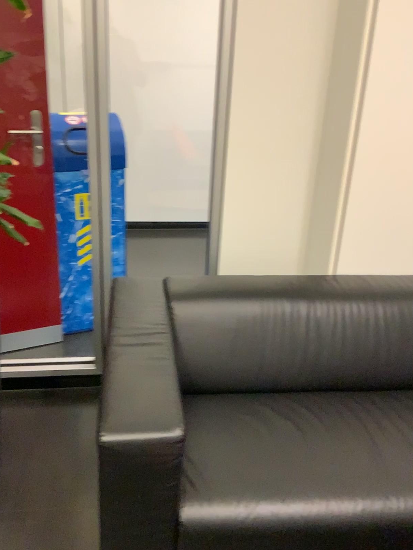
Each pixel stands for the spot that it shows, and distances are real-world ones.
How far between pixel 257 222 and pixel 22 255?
111 cm

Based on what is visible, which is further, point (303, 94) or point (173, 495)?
point (303, 94)

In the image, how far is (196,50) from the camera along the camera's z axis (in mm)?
3944

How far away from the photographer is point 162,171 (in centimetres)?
425

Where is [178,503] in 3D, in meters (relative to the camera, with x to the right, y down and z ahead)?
(-0.07, 0.53, 1.27)

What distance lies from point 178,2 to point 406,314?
2962 millimetres

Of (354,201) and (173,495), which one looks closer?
(173,495)

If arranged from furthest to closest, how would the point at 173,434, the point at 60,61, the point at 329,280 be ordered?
the point at 60,61 → the point at 329,280 → the point at 173,434

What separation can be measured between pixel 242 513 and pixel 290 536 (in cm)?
14

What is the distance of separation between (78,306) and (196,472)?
1481 millimetres

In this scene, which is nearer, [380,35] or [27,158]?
[380,35]

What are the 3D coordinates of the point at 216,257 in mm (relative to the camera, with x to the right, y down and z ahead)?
(41, -69, 2190)

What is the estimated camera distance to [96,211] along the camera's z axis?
81.7 inches

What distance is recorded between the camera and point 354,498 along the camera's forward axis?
4.37 ft

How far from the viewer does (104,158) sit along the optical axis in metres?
2.01

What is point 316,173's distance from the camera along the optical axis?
206 centimetres

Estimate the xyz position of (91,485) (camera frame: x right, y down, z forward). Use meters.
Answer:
(-0.39, 0.72, 1.86)

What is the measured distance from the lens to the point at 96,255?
2.13 metres

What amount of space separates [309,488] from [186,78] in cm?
334

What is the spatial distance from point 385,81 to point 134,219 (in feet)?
9.24

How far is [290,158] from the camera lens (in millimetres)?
2104

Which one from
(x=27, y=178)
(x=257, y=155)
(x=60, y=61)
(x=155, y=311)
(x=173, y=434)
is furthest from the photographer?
(x=60, y=61)

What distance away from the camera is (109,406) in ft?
4.13
